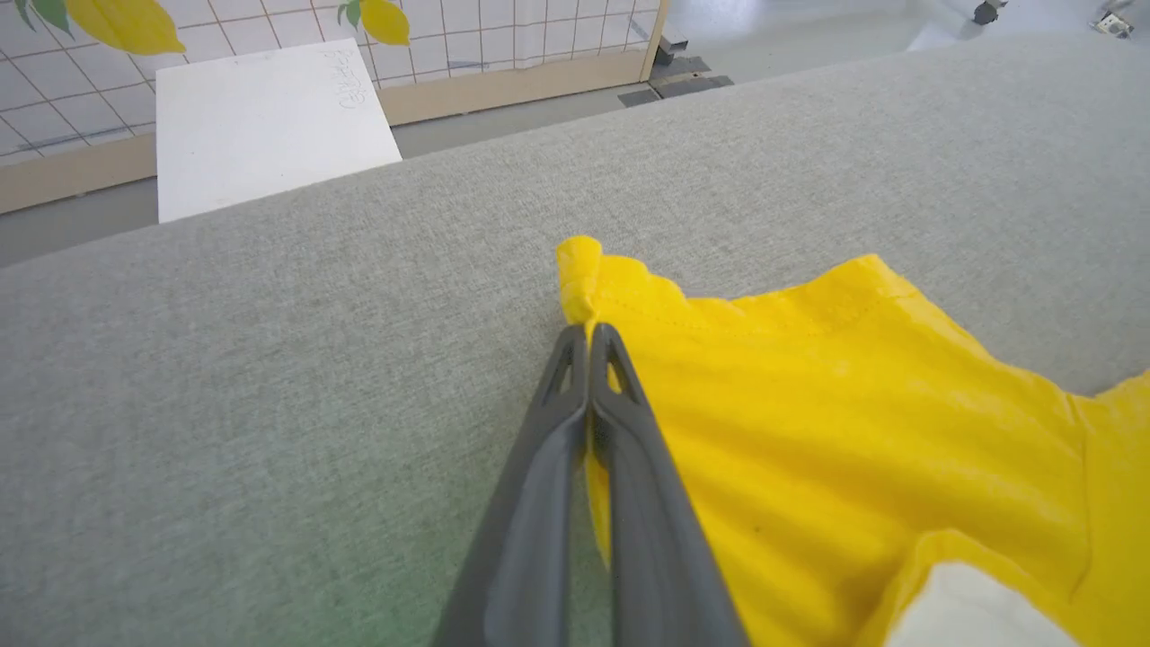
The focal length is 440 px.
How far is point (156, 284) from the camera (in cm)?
11.7
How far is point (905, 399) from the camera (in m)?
0.124
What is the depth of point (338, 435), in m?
0.099
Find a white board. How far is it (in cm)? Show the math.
Location: (261, 127)
Opposite edges: (157, 148), (375, 91)
Size in pixels = sqrt((375 - 157)^2 + (148 - 91)^2) = 225 px
True size ≈ 22.0 cm
Depth = focal length * true size / size in pixels = 440 * 22.0 / 225 = 43.0 cm
